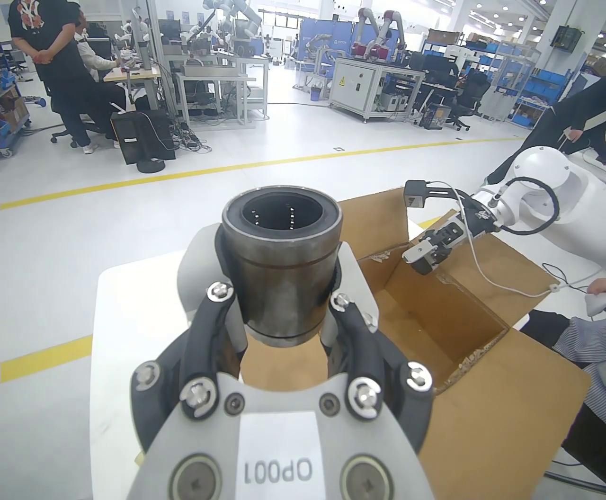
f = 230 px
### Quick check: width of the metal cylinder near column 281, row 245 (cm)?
5.1 centimetres, roughly.

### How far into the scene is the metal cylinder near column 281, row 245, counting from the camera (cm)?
Roughly 8.2 centimetres.

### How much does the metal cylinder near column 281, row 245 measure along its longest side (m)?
I'd say 0.081 metres.

